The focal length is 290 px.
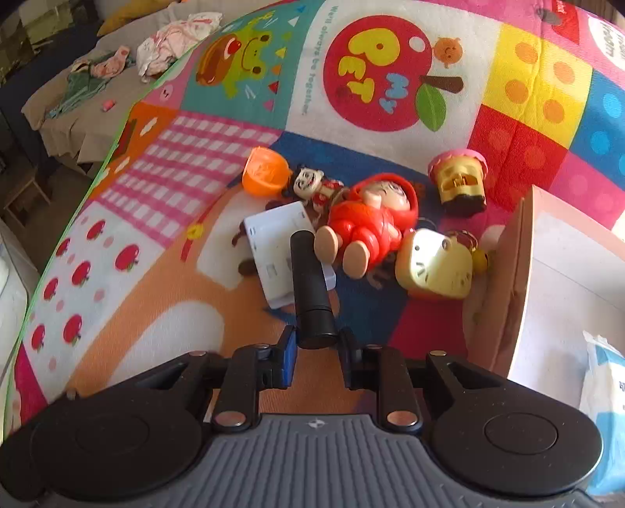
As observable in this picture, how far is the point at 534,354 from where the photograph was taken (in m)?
0.158

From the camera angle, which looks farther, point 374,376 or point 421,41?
point 421,41

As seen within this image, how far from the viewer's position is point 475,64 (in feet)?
0.627

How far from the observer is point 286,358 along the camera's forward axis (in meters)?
0.101

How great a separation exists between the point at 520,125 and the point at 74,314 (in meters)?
0.457

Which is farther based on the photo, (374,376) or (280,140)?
(280,140)

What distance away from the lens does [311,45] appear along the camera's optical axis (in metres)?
0.258

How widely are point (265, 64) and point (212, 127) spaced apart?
0.369 ft

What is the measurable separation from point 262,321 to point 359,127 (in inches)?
8.63

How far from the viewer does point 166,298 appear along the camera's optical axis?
208 millimetres

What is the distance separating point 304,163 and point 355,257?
0.161m

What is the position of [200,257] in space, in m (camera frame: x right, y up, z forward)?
(-0.096, 0.005, 0.228)

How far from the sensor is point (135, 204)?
0.277 metres

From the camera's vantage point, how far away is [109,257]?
0.779 ft

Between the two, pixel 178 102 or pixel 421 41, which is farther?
pixel 178 102

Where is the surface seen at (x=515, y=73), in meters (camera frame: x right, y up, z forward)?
(0.180, 0.172, 0.174)

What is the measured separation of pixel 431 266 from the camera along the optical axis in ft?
0.577
